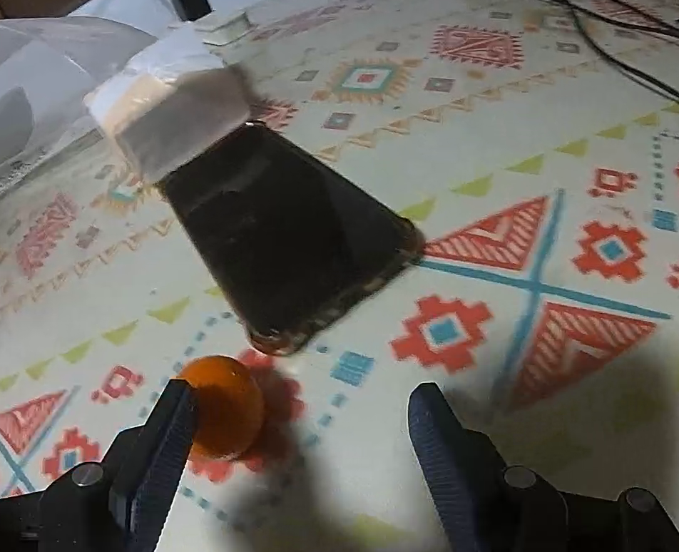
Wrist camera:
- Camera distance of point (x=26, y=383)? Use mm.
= 195
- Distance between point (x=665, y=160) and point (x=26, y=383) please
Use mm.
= 362
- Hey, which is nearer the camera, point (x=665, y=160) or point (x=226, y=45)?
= point (x=665, y=160)
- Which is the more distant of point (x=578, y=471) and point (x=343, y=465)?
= point (x=343, y=465)
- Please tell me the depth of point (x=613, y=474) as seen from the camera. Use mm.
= 104
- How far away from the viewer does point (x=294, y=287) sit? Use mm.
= 172
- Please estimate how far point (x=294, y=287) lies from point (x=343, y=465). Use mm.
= 71
